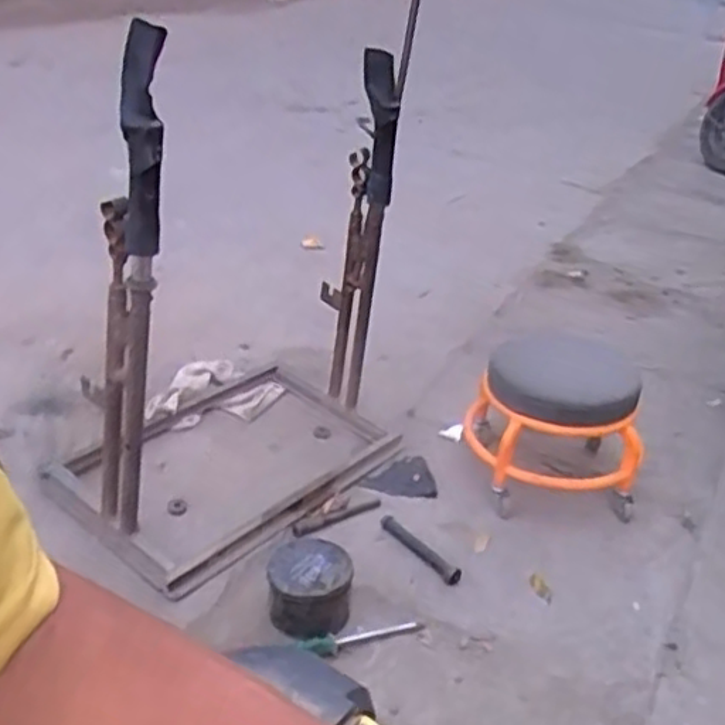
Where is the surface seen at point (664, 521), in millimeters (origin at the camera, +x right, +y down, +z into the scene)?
(527, 278, 1432)

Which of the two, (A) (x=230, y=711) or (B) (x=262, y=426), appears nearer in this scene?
(A) (x=230, y=711)

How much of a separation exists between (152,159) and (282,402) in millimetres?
724

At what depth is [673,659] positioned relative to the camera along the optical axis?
3.874ft

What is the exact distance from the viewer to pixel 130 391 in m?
1.161

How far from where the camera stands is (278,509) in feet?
4.481

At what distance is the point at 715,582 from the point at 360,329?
730mm

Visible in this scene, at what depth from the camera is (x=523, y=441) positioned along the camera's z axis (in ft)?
5.197

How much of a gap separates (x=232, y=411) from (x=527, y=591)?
2.103 feet

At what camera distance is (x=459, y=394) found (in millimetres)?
1726

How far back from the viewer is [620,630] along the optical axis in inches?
48.61

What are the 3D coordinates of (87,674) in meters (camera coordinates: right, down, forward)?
(-0.115, 0.130, 0.349)

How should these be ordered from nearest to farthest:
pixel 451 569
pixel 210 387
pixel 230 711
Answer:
1. pixel 230 711
2. pixel 451 569
3. pixel 210 387

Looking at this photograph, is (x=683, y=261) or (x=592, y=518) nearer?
(x=592, y=518)

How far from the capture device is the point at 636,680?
1.155 meters

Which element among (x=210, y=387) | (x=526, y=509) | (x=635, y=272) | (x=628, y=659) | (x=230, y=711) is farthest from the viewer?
(x=635, y=272)

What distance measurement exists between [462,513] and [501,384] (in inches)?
9.20

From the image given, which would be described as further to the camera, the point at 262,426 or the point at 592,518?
the point at 262,426

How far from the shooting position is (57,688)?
0.350 meters

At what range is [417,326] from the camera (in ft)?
6.220

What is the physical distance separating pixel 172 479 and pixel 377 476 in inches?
14.14

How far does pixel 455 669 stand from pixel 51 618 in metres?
0.889

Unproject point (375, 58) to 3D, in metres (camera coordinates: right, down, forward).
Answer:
(0.020, -0.448, 1.232)
